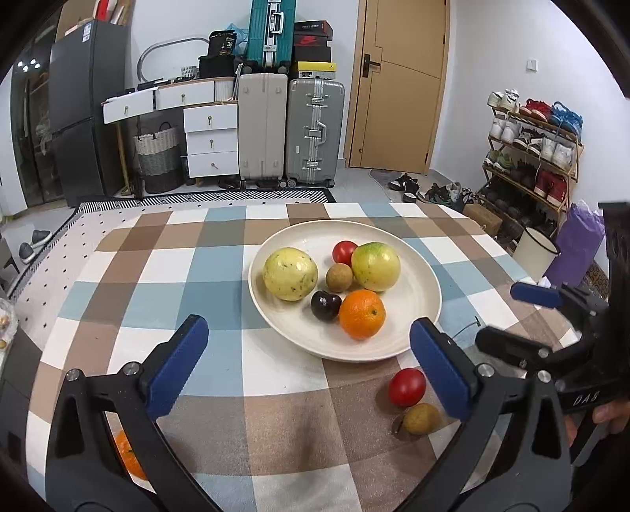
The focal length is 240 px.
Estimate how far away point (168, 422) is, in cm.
14.2
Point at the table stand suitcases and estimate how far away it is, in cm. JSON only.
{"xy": [291, 130], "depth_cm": 164.3}
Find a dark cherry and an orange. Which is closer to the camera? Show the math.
Dark cherry: at (326, 305), depth: about 24.7 cm
Orange: at (362, 314), depth: about 22.3 cm
Comparison: 22.3 < 24.7
Answer: orange
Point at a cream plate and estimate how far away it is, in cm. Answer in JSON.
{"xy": [417, 271], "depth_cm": 31.3}
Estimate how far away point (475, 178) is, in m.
2.005
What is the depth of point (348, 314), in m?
0.228
